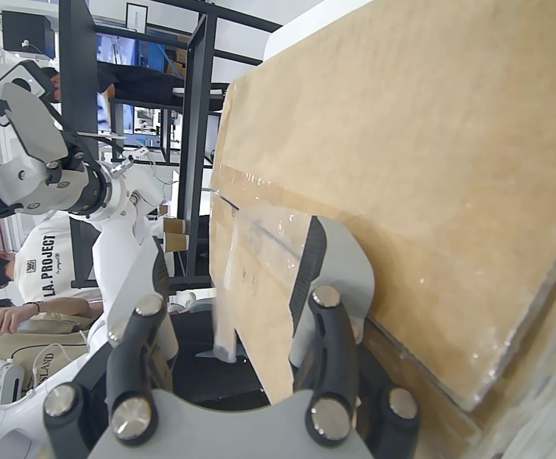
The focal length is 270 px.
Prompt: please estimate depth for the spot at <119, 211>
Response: 31.4 centimetres

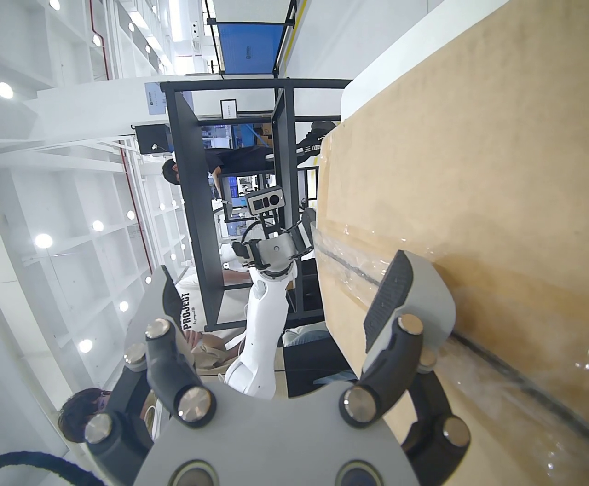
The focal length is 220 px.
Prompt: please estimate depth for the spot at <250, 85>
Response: 58.6 centimetres

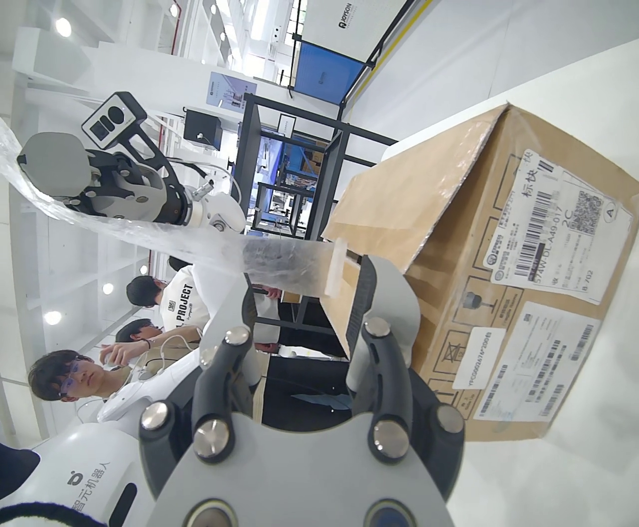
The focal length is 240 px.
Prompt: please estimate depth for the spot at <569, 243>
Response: 15.9 centimetres

